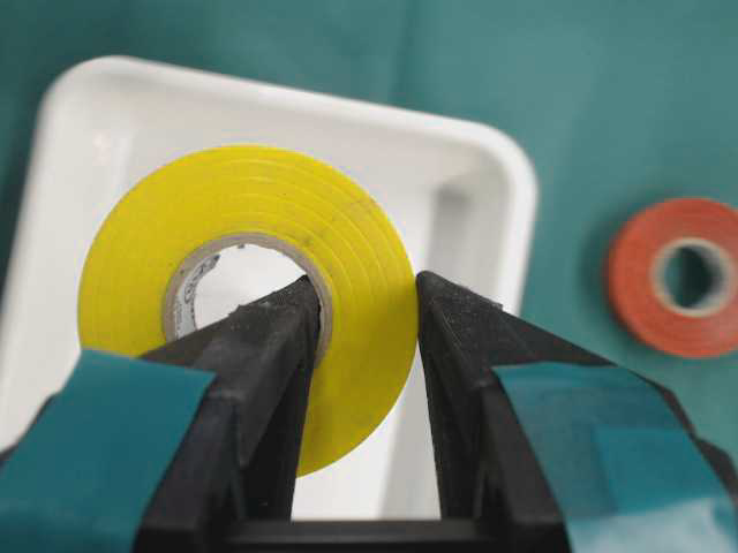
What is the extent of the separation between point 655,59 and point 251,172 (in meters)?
0.288

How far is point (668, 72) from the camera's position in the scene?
364 mm

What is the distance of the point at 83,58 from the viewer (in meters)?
0.375

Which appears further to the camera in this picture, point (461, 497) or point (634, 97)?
point (634, 97)

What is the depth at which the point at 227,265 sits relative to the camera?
0.369 metres

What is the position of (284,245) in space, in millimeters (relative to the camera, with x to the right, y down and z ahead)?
(-15, -5, 150)

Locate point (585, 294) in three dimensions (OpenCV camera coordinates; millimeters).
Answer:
(112, 11, 361)

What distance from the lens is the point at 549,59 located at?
367mm

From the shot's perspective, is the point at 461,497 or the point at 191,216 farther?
the point at 191,216

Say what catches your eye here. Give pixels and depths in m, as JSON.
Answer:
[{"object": "white case", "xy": [486, 196], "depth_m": 0.350}, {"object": "yellow roll", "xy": [249, 289], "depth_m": 0.368}]

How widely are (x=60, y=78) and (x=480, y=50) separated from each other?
0.668ft

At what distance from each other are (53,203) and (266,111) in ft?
0.356

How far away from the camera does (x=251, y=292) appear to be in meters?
0.368

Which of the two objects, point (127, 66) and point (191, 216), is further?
point (127, 66)

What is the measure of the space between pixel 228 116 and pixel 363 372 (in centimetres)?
22.8

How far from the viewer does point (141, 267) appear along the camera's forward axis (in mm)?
150

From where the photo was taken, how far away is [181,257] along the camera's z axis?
5.91 inches

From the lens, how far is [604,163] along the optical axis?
364 millimetres
